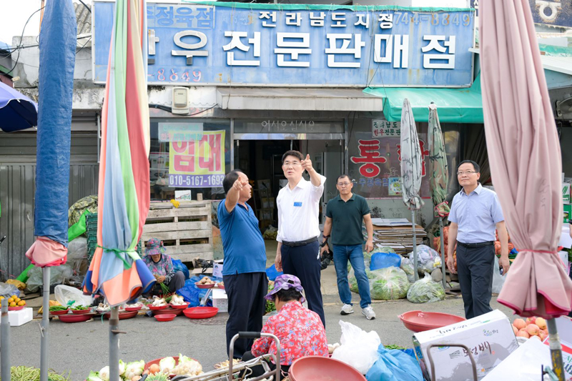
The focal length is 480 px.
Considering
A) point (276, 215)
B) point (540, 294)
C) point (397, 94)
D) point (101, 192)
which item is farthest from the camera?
point (276, 215)

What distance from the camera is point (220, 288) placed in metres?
7.68

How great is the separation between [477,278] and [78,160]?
7.99 meters

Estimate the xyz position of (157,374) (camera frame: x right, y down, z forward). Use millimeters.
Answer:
(-988, 1415, 3711)

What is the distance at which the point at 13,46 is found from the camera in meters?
9.74

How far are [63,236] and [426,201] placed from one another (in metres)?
8.45

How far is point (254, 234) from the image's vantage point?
472cm

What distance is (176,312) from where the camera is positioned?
23.5ft

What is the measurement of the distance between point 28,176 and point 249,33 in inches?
209

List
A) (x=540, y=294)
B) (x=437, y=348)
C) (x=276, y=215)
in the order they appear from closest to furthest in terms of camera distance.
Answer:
(x=540, y=294) → (x=437, y=348) → (x=276, y=215)

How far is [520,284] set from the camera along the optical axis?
94.7 inches

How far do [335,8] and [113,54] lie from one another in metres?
7.83

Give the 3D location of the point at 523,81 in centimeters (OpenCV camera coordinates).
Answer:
(120, -55, 244)

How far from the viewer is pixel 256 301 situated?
480cm

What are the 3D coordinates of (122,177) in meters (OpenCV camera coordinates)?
(-1.02, -0.08, 3.02)

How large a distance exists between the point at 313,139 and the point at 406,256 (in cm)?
304

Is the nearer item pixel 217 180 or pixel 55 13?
pixel 55 13

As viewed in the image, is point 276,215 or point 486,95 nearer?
point 486,95

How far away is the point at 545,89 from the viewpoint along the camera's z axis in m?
2.51

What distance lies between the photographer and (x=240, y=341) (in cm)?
470

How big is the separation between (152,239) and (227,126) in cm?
317

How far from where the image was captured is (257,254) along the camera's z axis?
4.66 metres

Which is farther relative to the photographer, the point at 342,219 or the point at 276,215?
the point at 276,215
